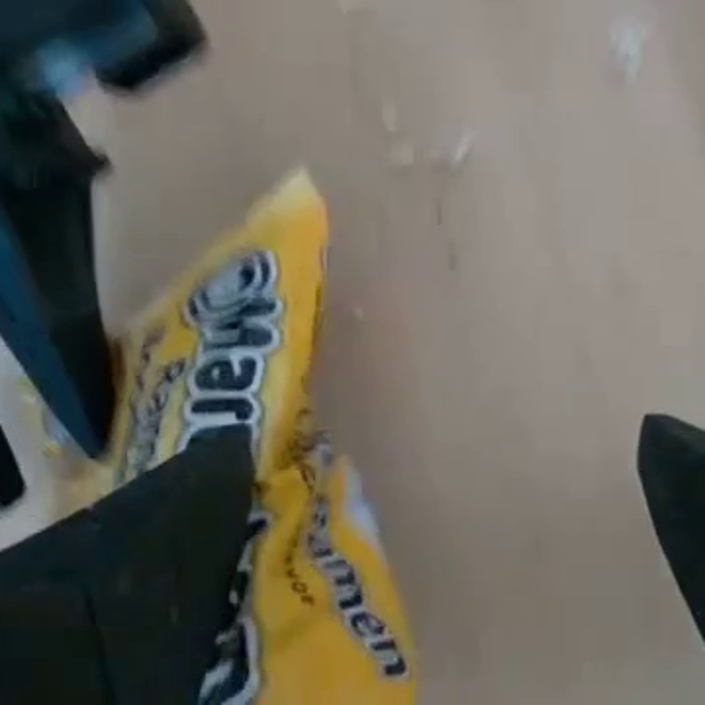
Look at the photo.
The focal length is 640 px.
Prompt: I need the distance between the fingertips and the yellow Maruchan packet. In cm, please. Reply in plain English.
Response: Distance from the fingertips to the yellow Maruchan packet: 6.1 cm.

